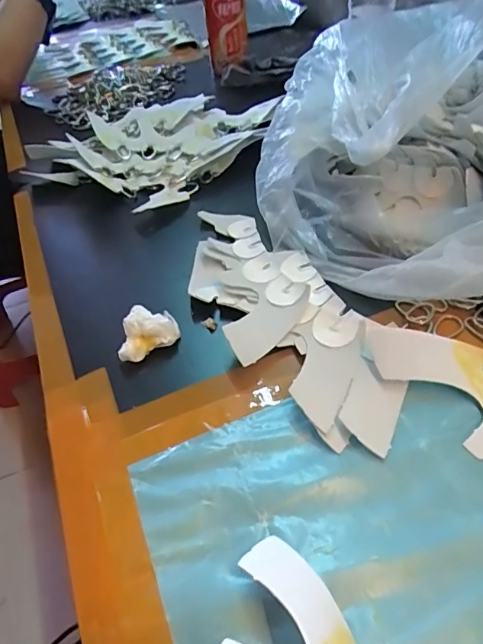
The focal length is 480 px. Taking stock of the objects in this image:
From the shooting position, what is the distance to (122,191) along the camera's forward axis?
531 mm

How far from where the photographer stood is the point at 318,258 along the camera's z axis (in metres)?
0.42

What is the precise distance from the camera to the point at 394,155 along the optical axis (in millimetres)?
454

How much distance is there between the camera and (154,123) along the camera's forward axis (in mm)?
597

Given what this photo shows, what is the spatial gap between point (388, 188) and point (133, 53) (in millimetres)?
606

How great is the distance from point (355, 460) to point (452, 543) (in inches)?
2.68

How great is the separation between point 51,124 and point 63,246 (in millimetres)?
306

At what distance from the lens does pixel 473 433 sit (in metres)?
0.30

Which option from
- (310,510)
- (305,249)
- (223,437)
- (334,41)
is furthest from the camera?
(334,41)

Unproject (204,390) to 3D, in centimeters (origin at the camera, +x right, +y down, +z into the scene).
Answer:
(-2.7, 5.0, 35.4)

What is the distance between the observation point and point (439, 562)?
0.26 meters

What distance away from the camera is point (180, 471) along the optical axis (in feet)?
1.02

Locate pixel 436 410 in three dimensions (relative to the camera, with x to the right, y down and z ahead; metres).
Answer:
(0.131, 0.060, 0.320)

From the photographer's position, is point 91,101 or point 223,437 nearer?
point 223,437

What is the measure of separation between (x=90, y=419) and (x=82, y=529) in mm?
76

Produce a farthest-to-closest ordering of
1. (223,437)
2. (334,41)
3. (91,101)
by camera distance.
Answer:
(91,101), (334,41), (223,437)

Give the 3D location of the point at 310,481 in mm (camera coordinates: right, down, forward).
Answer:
(43, 100, 299)

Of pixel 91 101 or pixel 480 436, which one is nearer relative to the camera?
pixel 480 436

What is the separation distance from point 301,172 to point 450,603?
0.37 meters

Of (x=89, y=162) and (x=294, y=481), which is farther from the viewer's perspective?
(x=89, y=162)

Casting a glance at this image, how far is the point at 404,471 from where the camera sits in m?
0.30

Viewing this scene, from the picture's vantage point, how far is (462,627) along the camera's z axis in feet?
0.79

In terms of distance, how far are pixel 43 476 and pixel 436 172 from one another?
3.355 ft
